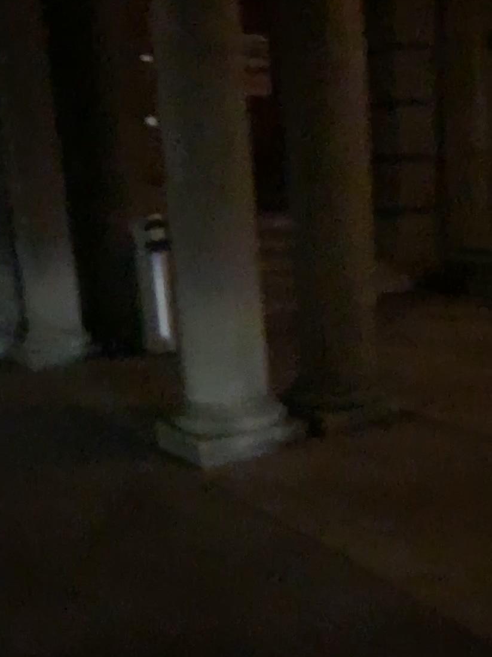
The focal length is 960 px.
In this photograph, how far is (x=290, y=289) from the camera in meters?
5.01

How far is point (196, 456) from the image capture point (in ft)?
14.8

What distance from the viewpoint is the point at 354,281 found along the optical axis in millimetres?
4908

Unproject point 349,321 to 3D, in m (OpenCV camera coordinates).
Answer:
(0.53, -0.03, 4.94)

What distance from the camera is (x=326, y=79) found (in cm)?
472

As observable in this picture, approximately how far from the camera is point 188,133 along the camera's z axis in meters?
4.44

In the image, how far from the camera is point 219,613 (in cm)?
302

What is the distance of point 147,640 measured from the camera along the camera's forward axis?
2880 mm

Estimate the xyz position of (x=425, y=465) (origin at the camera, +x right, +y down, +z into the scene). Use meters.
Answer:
(0.78, 0.59, 4.20)

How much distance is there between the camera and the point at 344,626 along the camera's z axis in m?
2.87

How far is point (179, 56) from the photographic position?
438 cm

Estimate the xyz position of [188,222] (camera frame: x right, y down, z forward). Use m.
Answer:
(-0.27, -0.50, 4.55)
